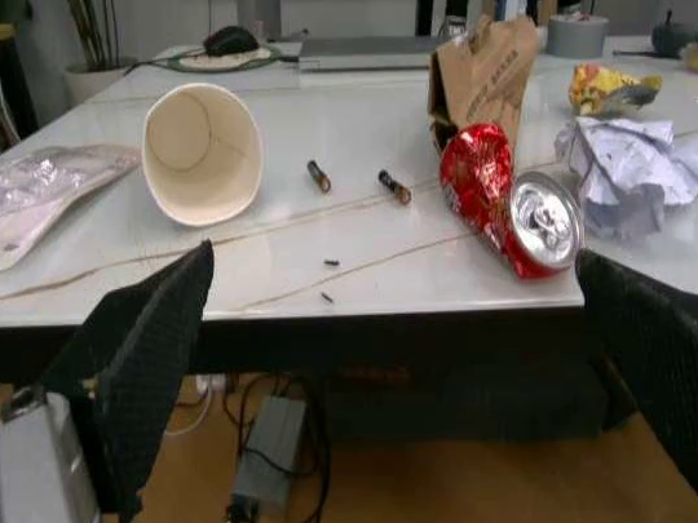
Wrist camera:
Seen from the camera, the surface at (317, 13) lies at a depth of 240.3 cm.
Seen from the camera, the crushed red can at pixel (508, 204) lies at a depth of 27.0 cm.
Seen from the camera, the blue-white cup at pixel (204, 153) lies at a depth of 34.9 cm.
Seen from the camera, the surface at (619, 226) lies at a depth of 30.3 cm.
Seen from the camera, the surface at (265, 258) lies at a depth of 29.8 cm.
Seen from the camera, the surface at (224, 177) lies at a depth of 36.6 cm.
